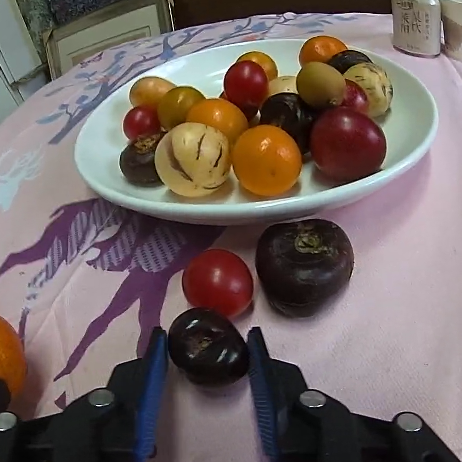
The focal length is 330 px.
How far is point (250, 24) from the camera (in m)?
0.447
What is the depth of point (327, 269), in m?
0.124
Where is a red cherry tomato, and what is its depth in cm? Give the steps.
Pixel: (217, 282)
Edges: (184, 269), (253, 293)
Span in the image = sqrt((253 - 184)^2 + (293 - 269)^2) = 73 px
Physical span: about 3.0 cm
Depth = focal length * physical span / span in the image = 330 * 3.0 / 73 = 13.6 cm
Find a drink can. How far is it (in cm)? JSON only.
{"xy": [414, 19], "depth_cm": 25.2}
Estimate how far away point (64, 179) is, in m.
0.261
